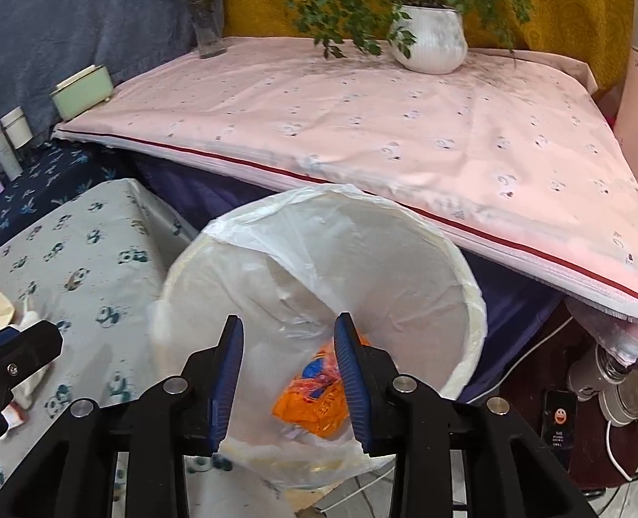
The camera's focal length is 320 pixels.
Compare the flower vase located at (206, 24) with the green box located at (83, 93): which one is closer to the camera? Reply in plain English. That would be the green box.
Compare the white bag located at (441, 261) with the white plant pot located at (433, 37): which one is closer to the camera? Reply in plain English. That would be the white bag.
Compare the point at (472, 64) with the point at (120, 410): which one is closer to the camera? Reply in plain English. That would be the point at (120, 410).
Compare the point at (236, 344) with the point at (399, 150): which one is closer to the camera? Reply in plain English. That would be the point at (236, 344).
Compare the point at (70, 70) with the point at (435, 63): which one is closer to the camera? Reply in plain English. That would be the point at (435, 63).
